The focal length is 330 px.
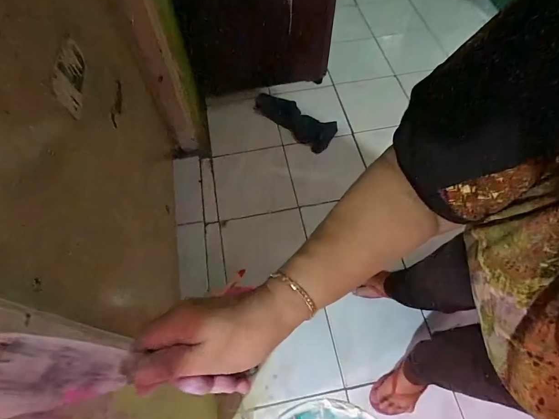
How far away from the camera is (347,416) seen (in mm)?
328

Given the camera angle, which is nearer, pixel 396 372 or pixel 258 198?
pixel 396 372

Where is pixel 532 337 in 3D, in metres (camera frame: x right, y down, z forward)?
(0.199, 0.100, 0.268)

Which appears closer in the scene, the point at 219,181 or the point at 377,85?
the point at 219,181

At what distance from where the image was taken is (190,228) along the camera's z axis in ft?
3.733

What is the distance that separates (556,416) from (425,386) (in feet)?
2.413

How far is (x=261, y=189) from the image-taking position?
1340 mm

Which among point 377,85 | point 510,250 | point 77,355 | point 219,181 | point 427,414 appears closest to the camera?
point 77,355

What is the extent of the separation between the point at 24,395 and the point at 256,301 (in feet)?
0.511

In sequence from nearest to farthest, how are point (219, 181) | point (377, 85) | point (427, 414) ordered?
point (427, 414)
point (219, 181)
point (377, 85)

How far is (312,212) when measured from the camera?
3.961ft

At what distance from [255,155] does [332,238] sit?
1038 millimetres

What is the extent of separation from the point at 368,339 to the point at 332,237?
31.77 inches

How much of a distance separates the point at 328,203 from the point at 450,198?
94.4 cm

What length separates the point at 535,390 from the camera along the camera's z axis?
10.82 inches

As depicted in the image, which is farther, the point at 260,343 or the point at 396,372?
the point at 396,372

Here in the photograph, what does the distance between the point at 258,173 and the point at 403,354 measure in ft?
2.616

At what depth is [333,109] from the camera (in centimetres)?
152.4

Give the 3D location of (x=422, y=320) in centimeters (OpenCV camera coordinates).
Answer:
(42.8, 33.0, 101.5)

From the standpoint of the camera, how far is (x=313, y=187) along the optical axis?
138.0 cm

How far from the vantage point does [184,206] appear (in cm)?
114.2

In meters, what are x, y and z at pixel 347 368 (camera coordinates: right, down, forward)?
(0.194, 0.454, 0.972)

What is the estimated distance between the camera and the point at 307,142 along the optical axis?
1391 mm
